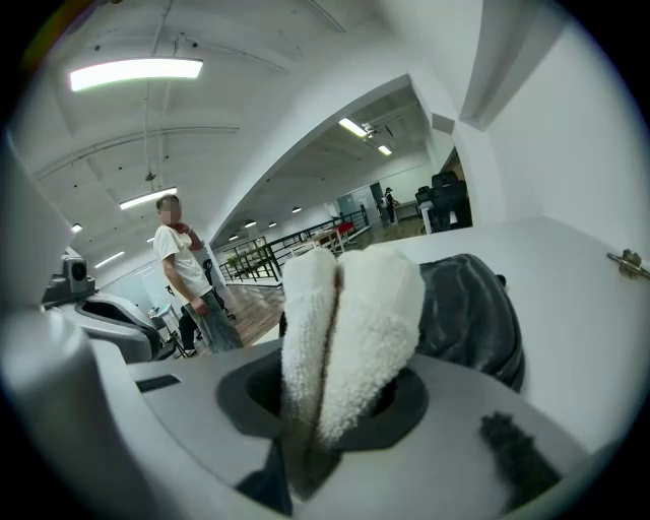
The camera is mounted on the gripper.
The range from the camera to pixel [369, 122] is 255.4 centimetres.
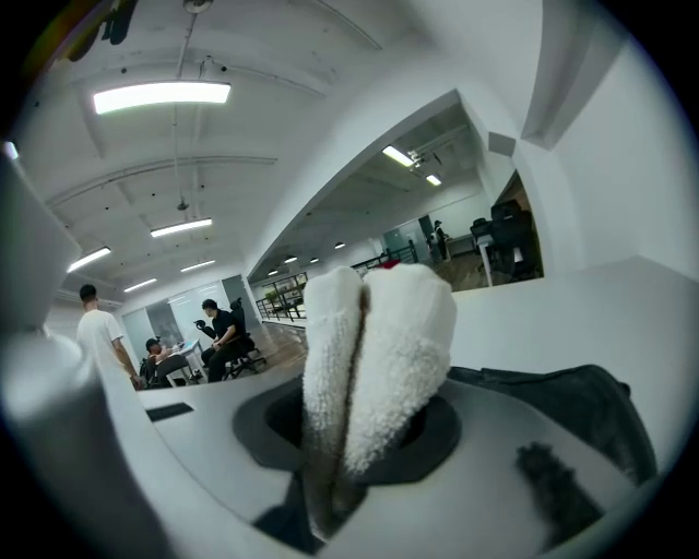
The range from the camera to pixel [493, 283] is 210.8 centimetres.
